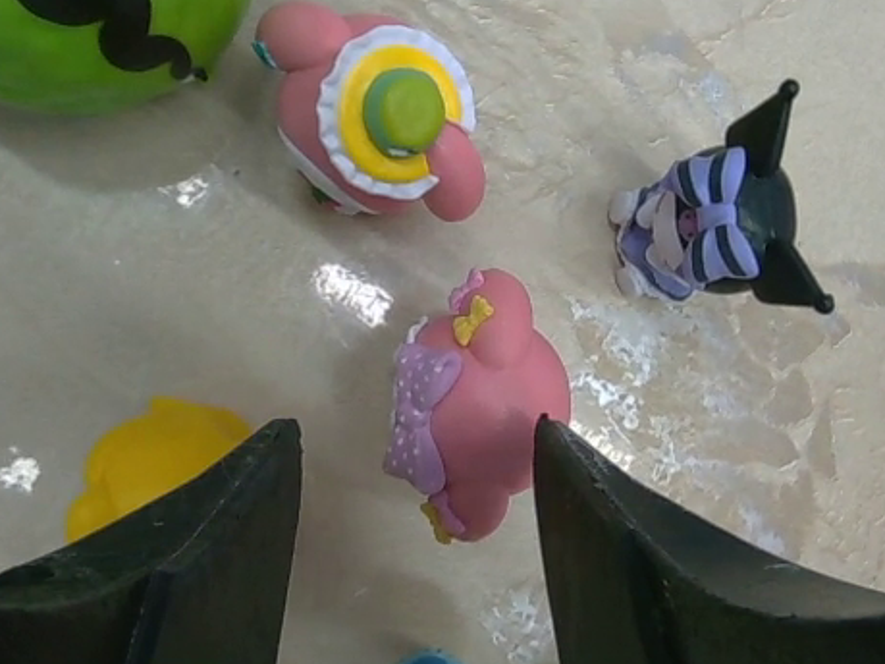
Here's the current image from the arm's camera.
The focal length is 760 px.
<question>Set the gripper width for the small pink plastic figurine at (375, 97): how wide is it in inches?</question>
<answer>Just about 1.6 inches.</answer>
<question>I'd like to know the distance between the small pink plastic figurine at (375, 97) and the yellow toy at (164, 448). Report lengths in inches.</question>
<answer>I get 3.1 inches.</answer>
